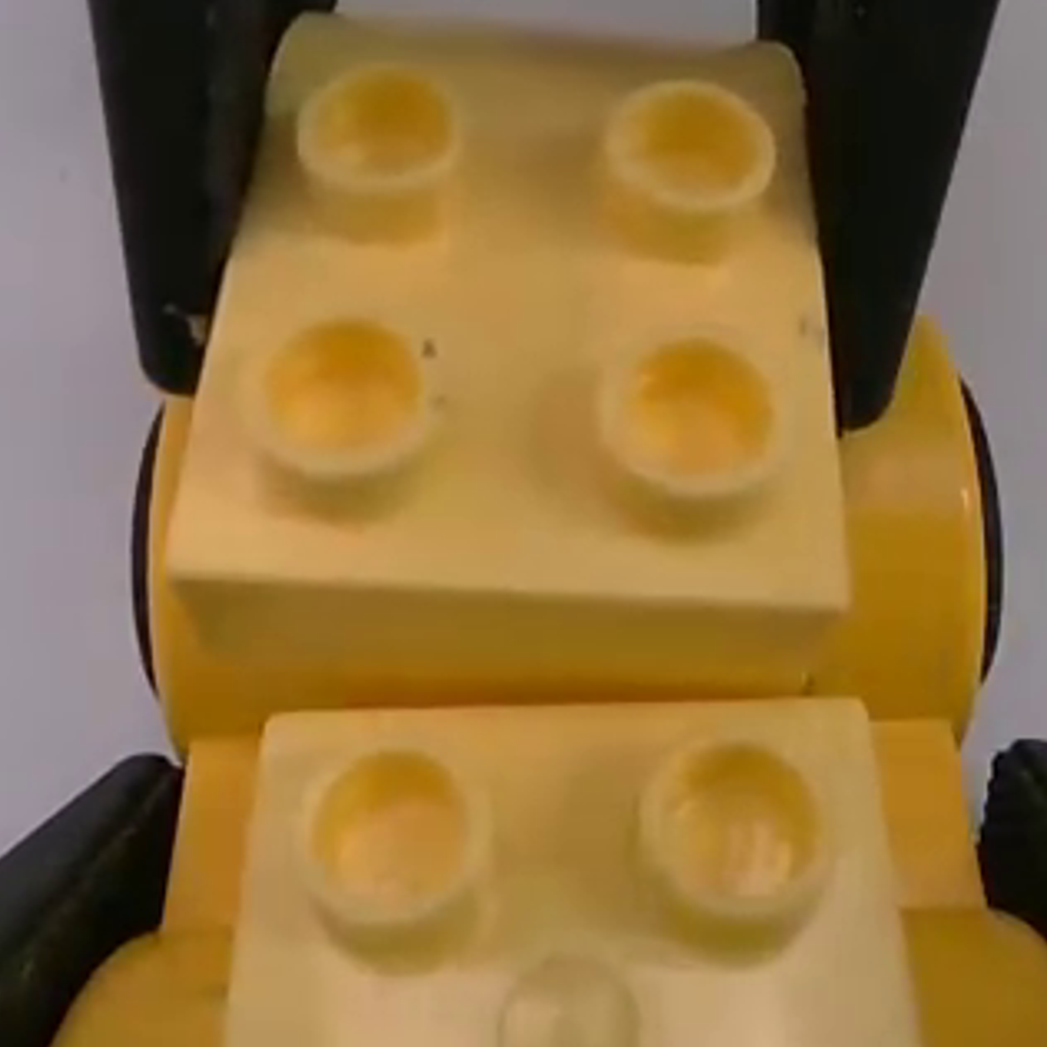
Question: Tell me the width of the yellow block at x=515, y=432 in the real world. Report lengths in inches.
Answer: 1.3 inches

Question: What is the distance between the camera and the yellow block at x=515, y=432? Report lengths in inches.
Answer: 2.6 inches

